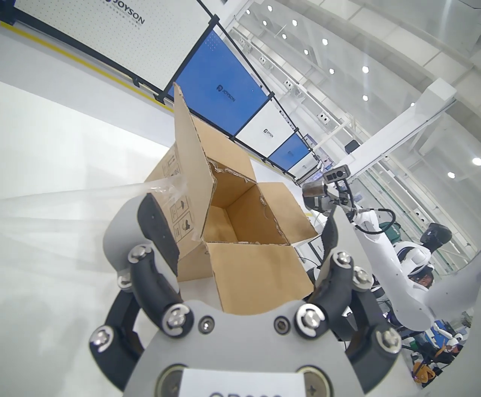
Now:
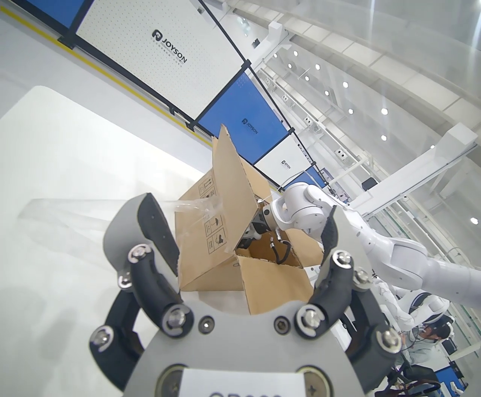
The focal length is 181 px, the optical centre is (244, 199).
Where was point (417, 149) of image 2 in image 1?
[397, 107]
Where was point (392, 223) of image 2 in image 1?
[373, 183]
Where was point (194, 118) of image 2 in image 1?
[162, 88]
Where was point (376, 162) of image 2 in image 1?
[358, 124]
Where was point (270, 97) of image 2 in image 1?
[246, 60]
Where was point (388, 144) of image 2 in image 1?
[369, 104]
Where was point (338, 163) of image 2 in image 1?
[320, 128]
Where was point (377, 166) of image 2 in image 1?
[359, 128]
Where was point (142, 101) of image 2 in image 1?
[100, 74]
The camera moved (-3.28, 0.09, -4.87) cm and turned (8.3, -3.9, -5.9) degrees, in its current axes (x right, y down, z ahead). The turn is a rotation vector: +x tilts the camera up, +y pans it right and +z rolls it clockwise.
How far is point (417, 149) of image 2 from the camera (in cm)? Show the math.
Match in image 1: (397, 107)
Lens distortion: too large to triangulate
Depth by eye ≈ 627.6 cm
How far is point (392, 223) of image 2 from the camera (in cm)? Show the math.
Match in image 1: (373, 183)
Lens distortion: too large to triangulate
Depth by eye ≈ 734.7 cm
